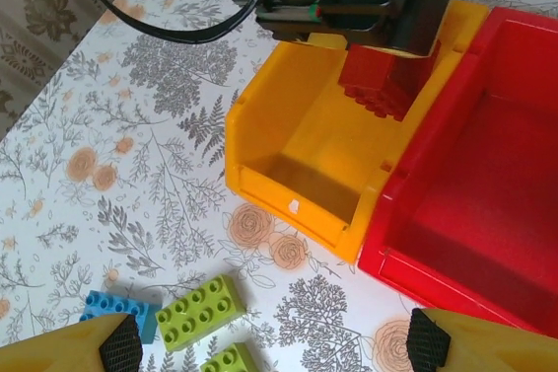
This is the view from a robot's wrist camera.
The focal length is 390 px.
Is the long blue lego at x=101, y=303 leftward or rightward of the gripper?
left

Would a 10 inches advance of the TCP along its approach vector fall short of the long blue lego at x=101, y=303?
no

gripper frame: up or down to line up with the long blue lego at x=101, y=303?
down

